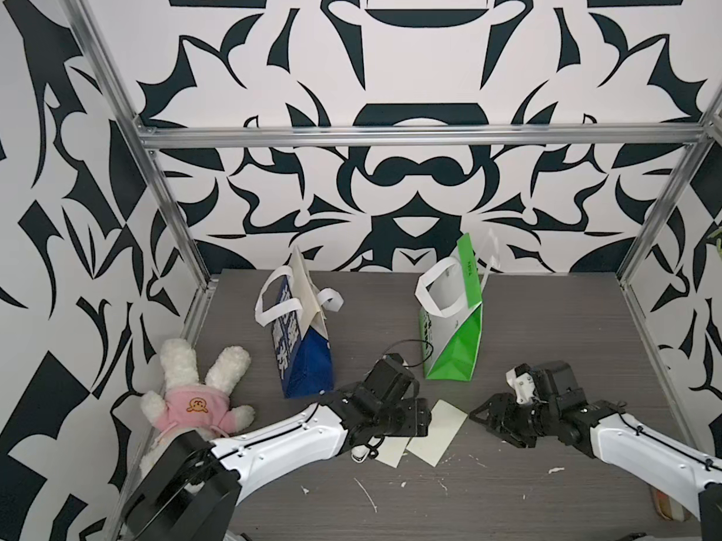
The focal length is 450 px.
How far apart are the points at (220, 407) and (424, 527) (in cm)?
46.9
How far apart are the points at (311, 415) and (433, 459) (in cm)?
40.7
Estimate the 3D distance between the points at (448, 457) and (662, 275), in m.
0.71
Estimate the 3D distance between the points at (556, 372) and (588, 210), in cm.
60.3
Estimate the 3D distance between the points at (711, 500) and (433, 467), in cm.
52.8
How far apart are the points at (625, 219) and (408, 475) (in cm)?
84.1
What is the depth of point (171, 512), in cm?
44.9
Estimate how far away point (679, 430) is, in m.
0.97
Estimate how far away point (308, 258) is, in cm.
121.9
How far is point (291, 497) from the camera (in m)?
0.86
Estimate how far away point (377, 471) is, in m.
0.90
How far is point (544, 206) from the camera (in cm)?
111.1
